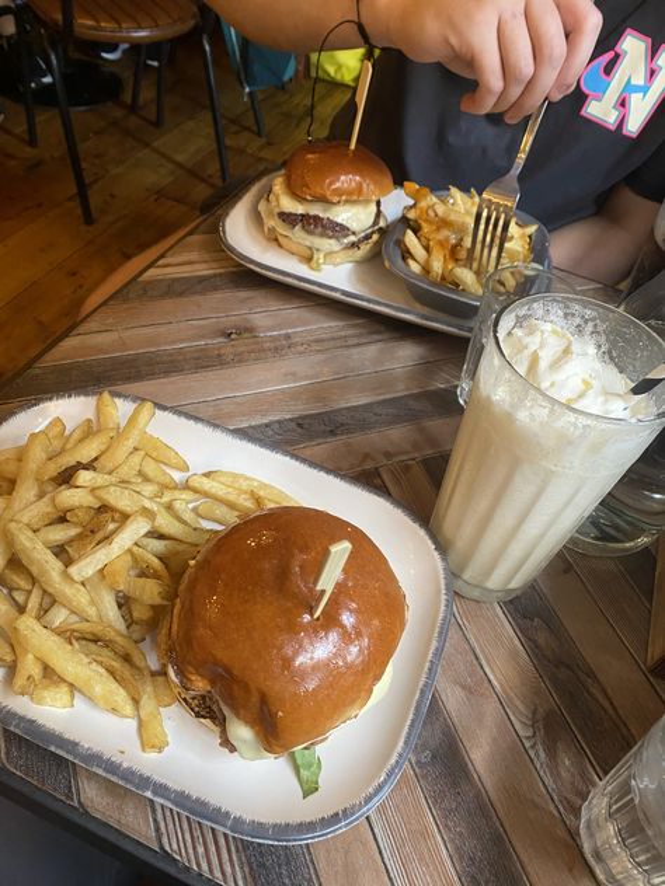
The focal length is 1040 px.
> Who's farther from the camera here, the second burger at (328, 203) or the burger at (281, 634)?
second burger
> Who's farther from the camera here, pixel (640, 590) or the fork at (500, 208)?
fork at (500, 208)
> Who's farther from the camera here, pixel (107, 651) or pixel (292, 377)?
pixel (292, 377)
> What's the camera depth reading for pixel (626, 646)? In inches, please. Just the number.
22.7
